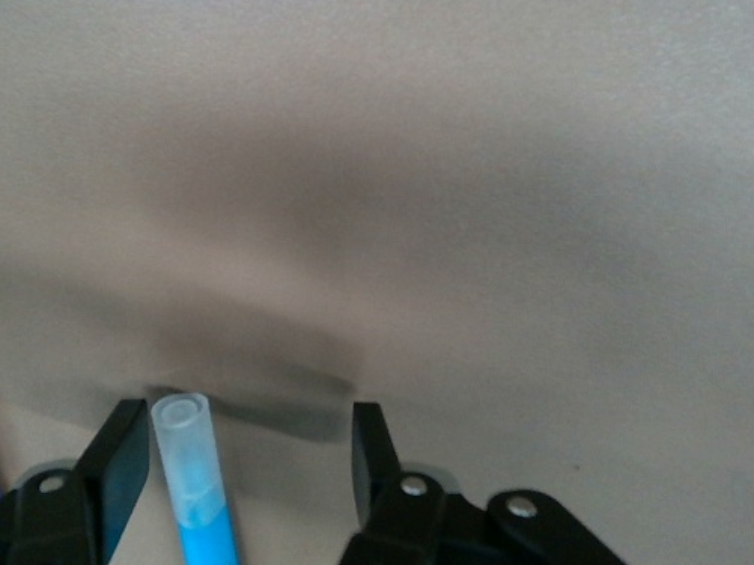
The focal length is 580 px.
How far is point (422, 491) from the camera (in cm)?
11.1
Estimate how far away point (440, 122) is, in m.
0.13
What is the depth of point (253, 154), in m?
0.14
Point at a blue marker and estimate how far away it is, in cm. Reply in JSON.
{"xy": [179, 415], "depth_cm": 15.2}
